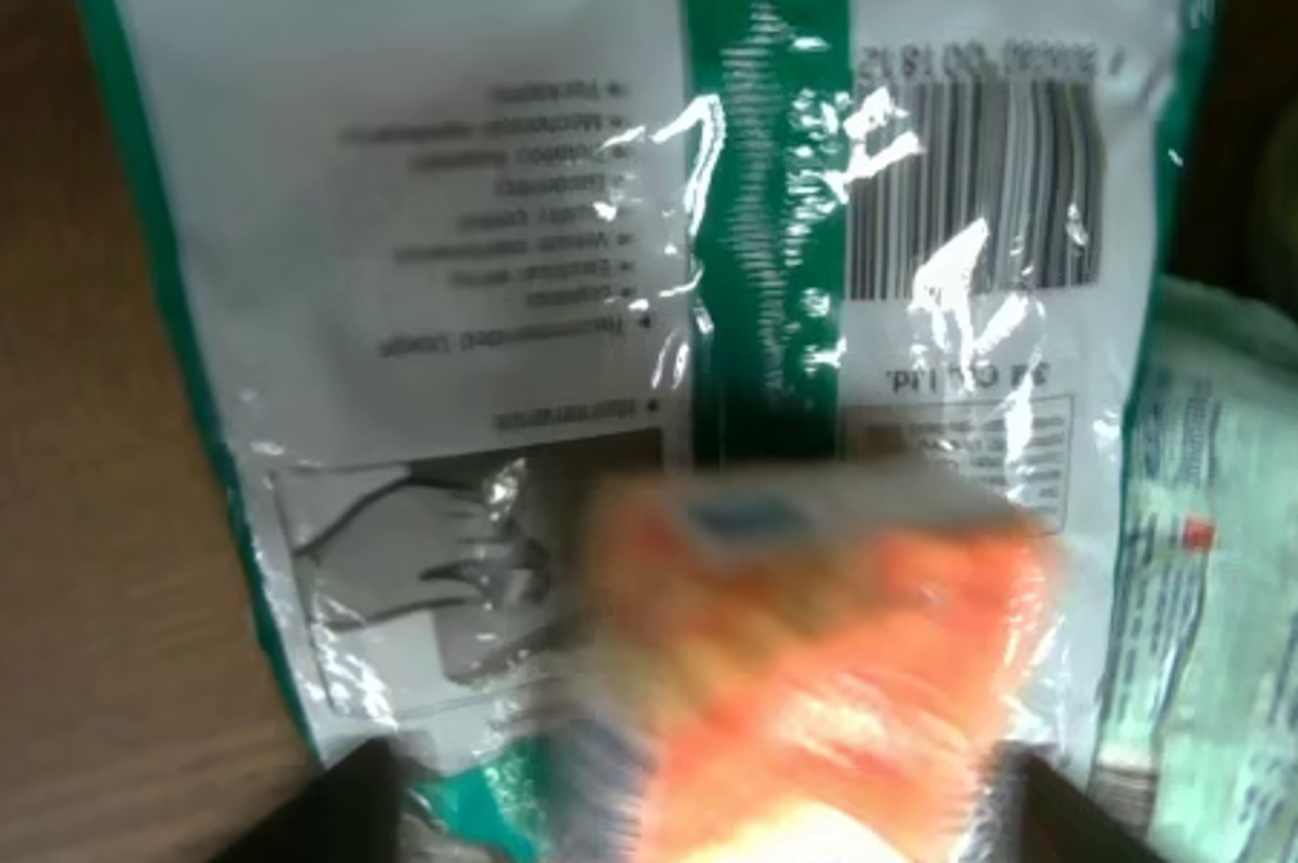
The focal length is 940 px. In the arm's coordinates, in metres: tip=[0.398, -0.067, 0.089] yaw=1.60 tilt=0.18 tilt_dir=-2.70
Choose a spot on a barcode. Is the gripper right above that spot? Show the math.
Barcode: pixel (1005, 165)
Spot straight below the gripper: (717, 502)
Offset right in the picture ≈ 0.040 m
Offset up in the picture ≈ 0.063 m
Picture right, in the arm's axes = (cos(yaw), sin(yaw)) = (cos(1.60), sin(1.60)) = (-0.029, 1.000)
Picture up, in the arm's axes = (-sin(yaw), cos(yaw)) = (-1.000, -0.029)
Move = offset right × picture right + offset up × picture up = 0.040 × (-0.029, 1.000) + 0.063 × (-1.000, -0.029) = (-0.064, 0.038) m
New position = tip + move = (0.398, -0.067) + (-0.064, 0.038) = (0.334, -0.029) m
Distance to move = √((-0.064)² + 0.038²) = 0.074 m
Lined up (within 0.02 m)? 0.074 ≥ 0.02, so no
